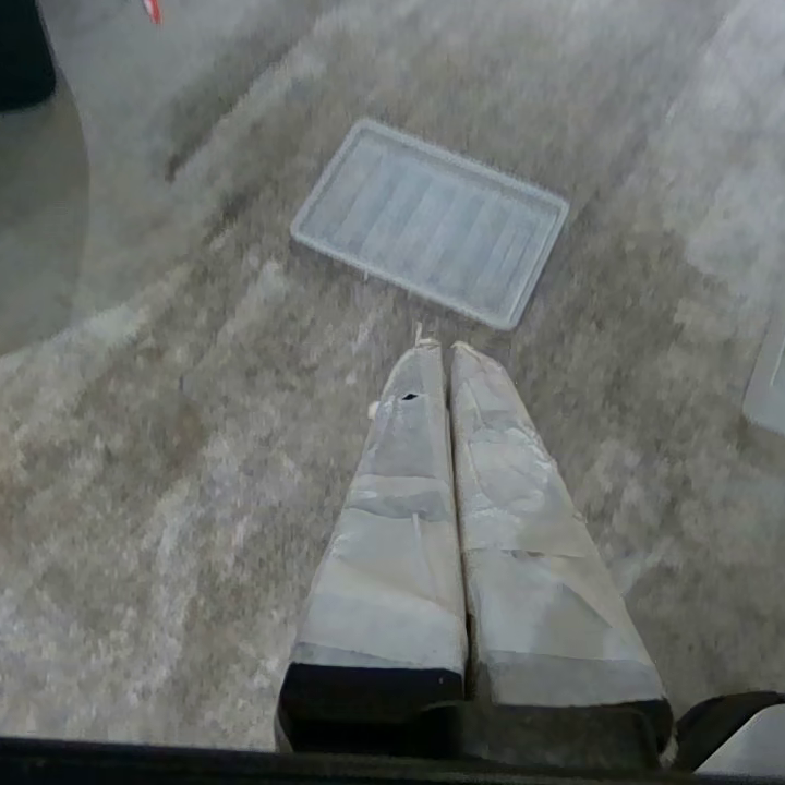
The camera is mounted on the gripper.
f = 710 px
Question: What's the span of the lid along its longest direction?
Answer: Roughly 27.3cm.

